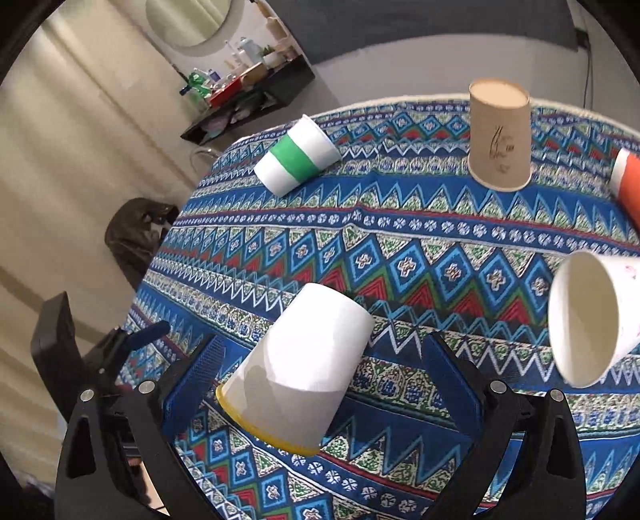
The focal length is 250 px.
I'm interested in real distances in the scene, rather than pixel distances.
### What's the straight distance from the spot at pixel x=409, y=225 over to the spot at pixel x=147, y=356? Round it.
~15 inches

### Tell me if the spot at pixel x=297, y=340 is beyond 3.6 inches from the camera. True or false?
True

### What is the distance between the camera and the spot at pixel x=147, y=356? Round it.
~11 inches

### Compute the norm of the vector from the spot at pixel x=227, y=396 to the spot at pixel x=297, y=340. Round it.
~2 inches

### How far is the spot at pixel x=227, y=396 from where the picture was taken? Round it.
~4 inches

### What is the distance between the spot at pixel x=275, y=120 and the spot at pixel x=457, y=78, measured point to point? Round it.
~38 inches

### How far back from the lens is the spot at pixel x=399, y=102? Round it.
~12 inches

